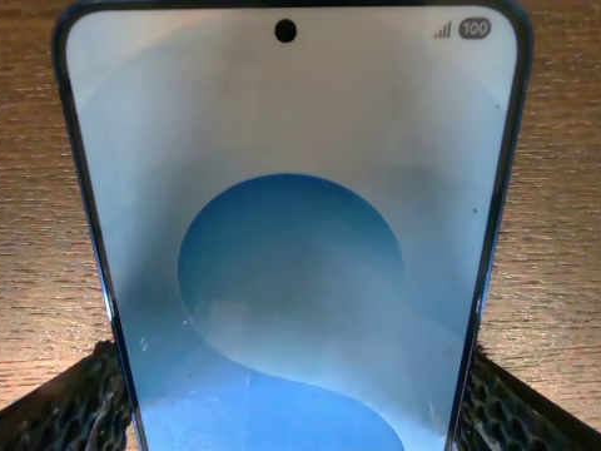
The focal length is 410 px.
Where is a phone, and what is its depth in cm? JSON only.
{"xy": [292, 127], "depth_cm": 6.8}
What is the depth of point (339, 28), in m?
0.061
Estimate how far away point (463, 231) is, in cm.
7.3
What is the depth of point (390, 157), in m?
0.069
